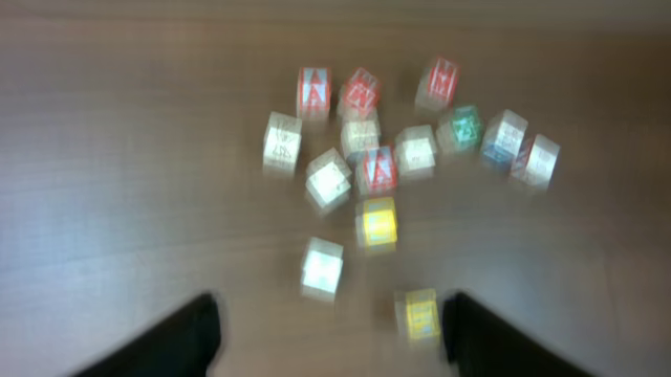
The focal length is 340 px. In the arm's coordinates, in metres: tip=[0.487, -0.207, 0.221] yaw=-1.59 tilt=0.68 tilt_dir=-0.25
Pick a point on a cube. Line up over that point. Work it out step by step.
Cube: at (322, 262)
Going straight down, the gripper lands at: (289, 274)
Gap right in the image ≈ 0.026 m
Gap up in the image ≈ 0.012 m
Image right, in the arm's axes = (cos(yaw), sin(yaw)) = (cos(-1.59), sin(-1.59)) = (-0.019, -1.000)
Image up, in the arm's axes = (-sin(yaw), cos(yaw)) = (1.000, -0.019)
Move = gap right · image right + gap up · image up = 0.026 · (-0.019, -1.000) + 0.012 · (1.000, -0.019) = (0.012, -0.026) m
Target = tip + move = (0.487, -0.207) + (0.012, -0.026) = (0.499, -0.233) m
Length of the move = √(0.012² + (-0.026)²) = 0.029 m
Lined up before the move (within 0.02 m)? 0.029 ≥ 0.02, so no
